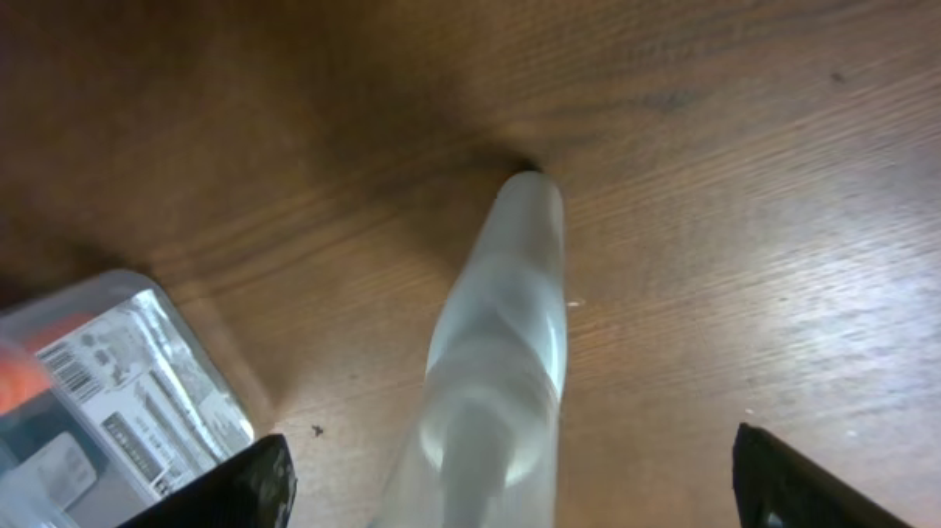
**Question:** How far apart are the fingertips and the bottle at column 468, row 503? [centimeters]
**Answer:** 1.6cm

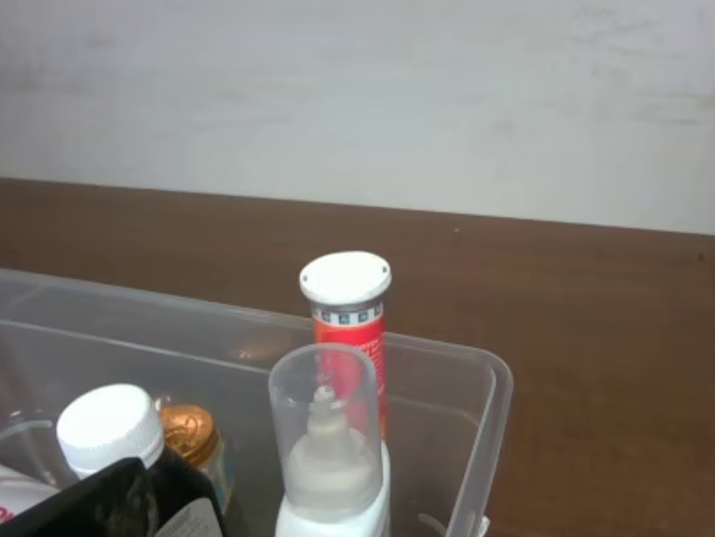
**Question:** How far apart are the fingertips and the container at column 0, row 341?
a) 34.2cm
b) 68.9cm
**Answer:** a

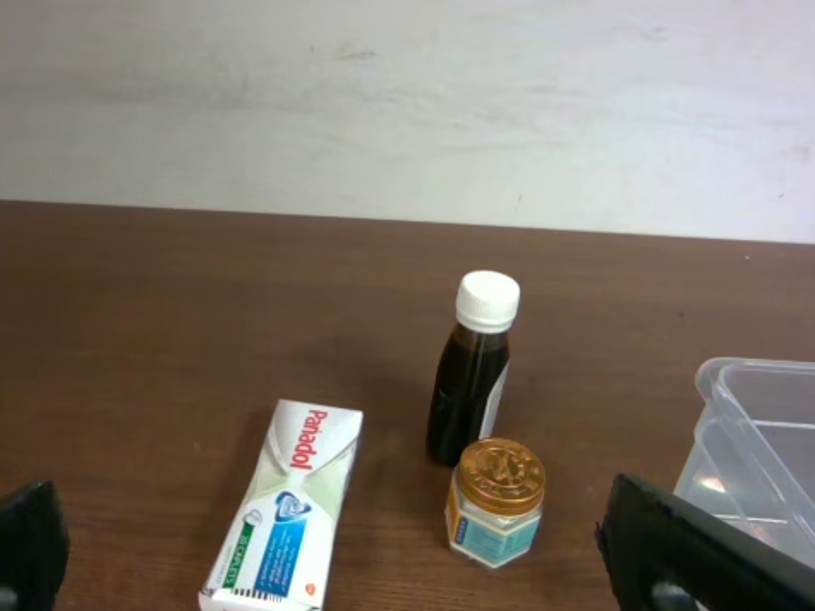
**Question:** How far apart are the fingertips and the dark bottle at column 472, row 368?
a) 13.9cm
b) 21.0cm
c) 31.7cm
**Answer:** b

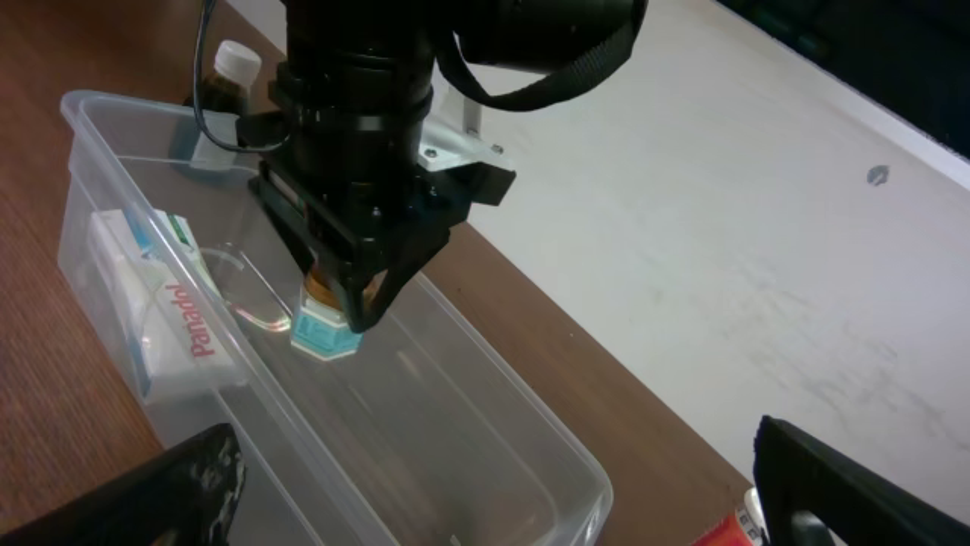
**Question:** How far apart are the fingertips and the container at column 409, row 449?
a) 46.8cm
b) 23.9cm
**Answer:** b

